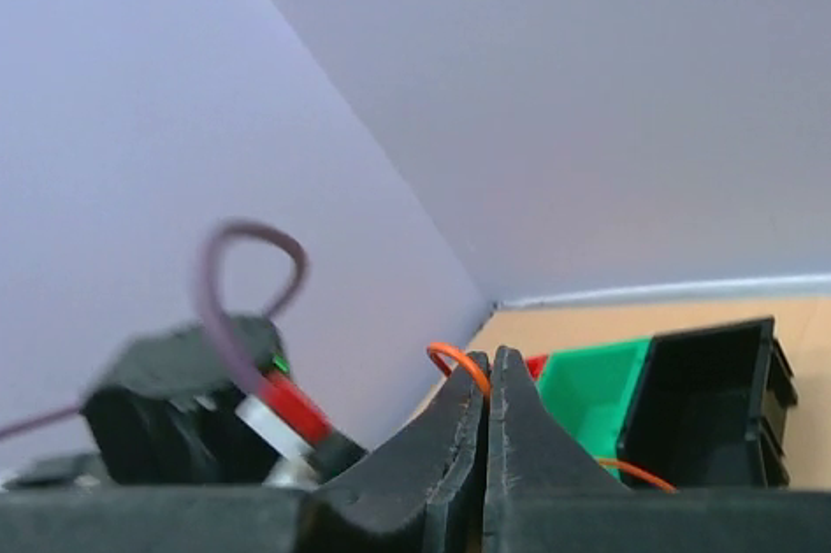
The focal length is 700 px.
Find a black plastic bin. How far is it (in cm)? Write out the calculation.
Position in the image: (715, 394)
Edge pixels: (631, 402), (794, 402)
Apparent size = 794 - 631 = 163 px
Actual size ≈ 14.3 cm
Distance = focal length * actual size / apparent size = 700 * 14.3 / 163 = 61.4 cm
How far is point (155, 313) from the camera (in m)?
0.788
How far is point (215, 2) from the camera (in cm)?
84.3
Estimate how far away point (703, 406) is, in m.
0.665
